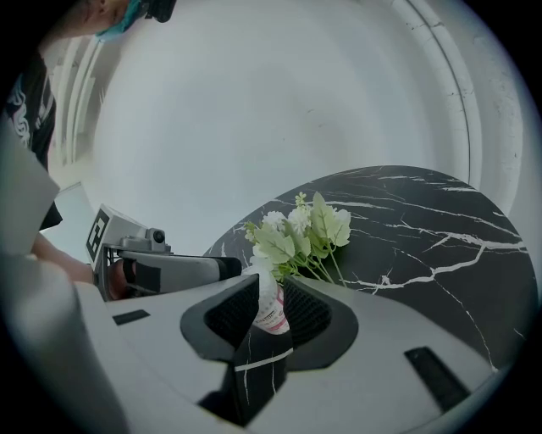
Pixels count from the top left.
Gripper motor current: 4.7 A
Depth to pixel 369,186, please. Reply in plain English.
Depth: 28.0 centimetres.

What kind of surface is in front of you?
A black table with white marble-like veins

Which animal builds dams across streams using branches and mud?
The beaver

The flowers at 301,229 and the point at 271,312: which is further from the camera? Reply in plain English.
That would be the flowers.

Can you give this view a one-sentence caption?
A gripper reaches toward a dark marbled table with white flowers and green leaves.

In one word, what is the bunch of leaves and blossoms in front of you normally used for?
Decoration

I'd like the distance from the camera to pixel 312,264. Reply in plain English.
It's 17.7 centimetres away.

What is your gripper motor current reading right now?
4.7 A

